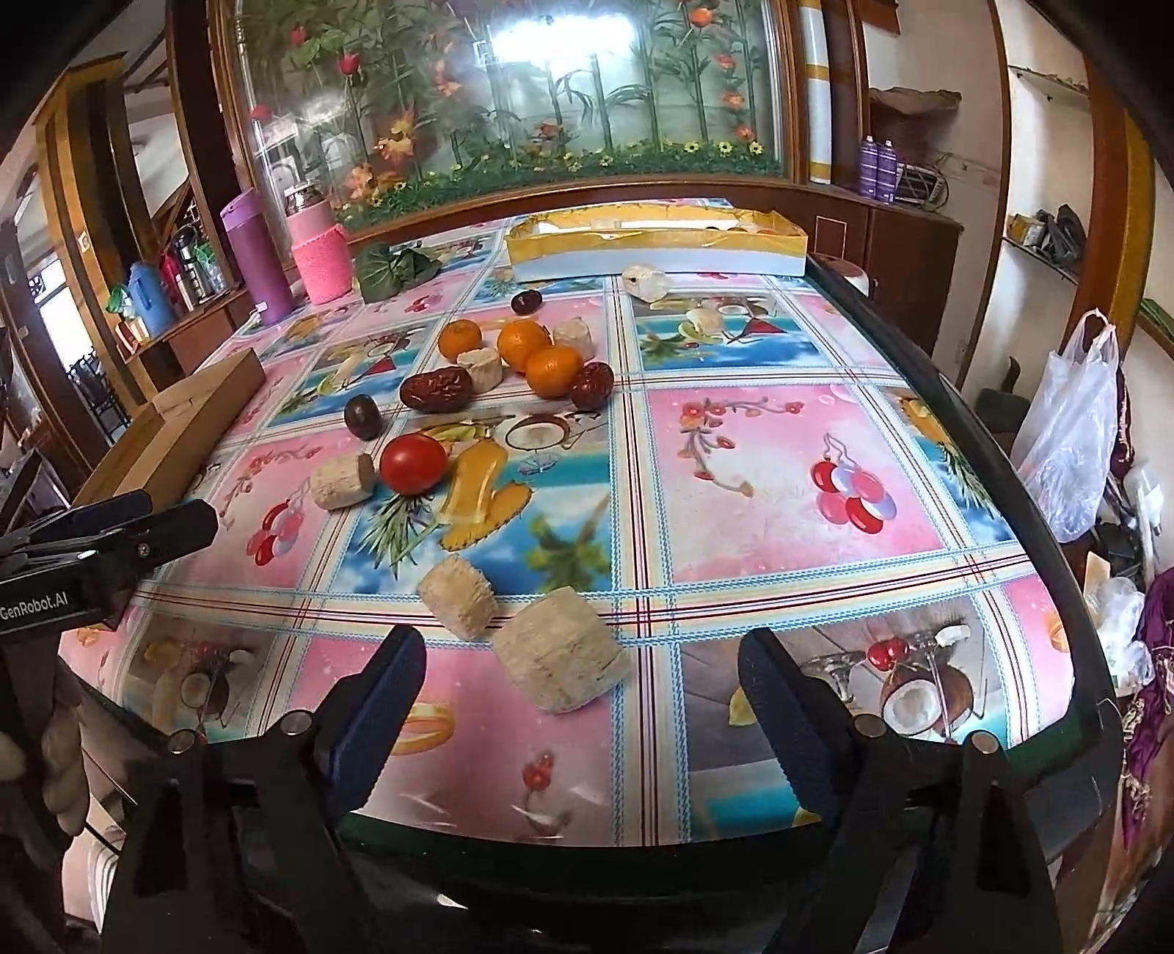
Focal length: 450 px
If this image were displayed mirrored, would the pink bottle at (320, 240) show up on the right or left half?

right

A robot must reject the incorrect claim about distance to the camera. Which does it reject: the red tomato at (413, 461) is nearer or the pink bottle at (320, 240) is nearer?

the pink bottle is nearer

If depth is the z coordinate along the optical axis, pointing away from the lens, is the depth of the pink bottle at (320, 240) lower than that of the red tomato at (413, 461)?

no

